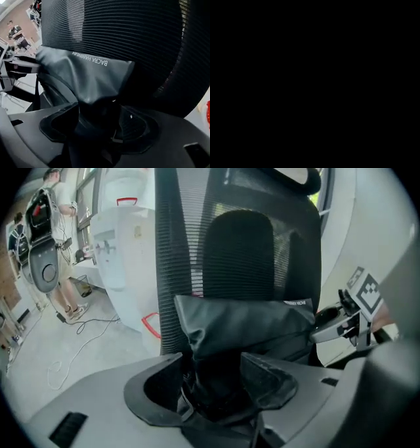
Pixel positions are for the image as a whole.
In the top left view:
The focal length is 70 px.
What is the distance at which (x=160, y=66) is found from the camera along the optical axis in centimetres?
7.5

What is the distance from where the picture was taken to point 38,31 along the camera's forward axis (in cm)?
153.3

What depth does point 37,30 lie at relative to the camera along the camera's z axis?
1517 millimetres

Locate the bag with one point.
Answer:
(84, 74)

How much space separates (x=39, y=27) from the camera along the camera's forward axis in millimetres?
1337
